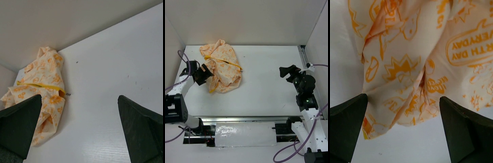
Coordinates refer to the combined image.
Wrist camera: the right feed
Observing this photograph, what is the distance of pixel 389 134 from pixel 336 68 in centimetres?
17.0

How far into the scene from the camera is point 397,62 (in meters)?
0.134

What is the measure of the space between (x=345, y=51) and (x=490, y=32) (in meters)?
0.178

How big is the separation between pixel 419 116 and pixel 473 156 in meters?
0.180

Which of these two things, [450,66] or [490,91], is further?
[490,91]

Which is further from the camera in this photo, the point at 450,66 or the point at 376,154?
the point at 376,154

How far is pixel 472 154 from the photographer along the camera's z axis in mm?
75

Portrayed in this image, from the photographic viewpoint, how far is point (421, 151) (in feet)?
1.172

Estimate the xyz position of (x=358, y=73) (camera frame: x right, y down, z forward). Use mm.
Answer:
(-81, -12, 201)

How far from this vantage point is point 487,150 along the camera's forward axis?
0.063m

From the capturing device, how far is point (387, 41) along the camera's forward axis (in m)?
0.136

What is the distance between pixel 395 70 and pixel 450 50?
8.0cm

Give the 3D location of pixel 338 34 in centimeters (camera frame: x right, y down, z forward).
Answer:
(-9.5, -6.1, 17.1)

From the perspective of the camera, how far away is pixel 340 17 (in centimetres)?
16.6

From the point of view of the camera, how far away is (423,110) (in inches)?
10.27

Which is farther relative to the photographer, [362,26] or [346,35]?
[346,35]

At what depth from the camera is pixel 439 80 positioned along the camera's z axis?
20.3cm

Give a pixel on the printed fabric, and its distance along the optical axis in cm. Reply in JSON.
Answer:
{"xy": [411, 61], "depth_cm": 13.1}
